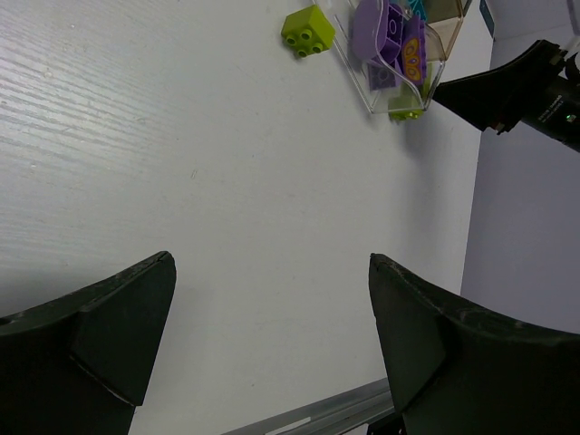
| camera range to the lime green lego at (306,31) (centimeters) | 28.6 |
| the lime green lego at (306,31) horizontal side vs hand | right |
